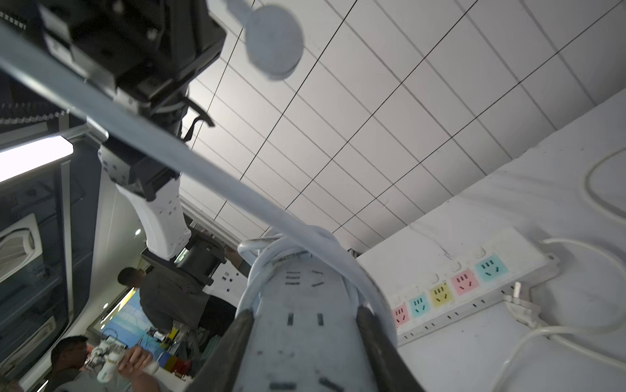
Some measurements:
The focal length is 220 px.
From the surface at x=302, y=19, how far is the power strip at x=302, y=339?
The distance is about 53.4 centimeters.
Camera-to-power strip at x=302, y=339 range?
It's roughly 7.6 centimeters from the lens.
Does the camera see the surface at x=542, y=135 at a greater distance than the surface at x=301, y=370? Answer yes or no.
yes
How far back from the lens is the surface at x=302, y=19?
Maybe 45.0 centimeters.
